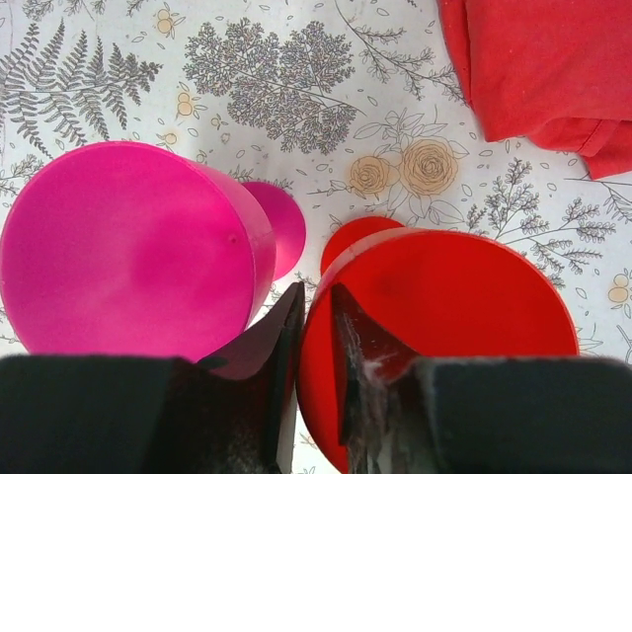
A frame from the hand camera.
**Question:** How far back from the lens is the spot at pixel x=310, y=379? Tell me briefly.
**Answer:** Depth: 4.9 in.

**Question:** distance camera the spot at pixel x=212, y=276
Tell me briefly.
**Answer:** It's about 8.2 in away.

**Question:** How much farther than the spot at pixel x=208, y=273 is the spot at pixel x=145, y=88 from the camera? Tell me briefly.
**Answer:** 2.7 in more distance.

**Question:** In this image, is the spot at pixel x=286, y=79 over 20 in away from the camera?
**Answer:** no

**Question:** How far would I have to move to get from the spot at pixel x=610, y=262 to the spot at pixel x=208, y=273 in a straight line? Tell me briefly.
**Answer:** I get 10.5 in.

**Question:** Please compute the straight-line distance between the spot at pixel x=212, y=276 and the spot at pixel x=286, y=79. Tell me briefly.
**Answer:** That's roughly 5.9 in.

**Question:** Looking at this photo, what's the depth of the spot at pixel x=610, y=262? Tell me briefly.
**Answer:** About 10.4 in from the camera.

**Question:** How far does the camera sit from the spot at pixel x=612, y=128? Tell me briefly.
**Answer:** Approximately 9.2 in.

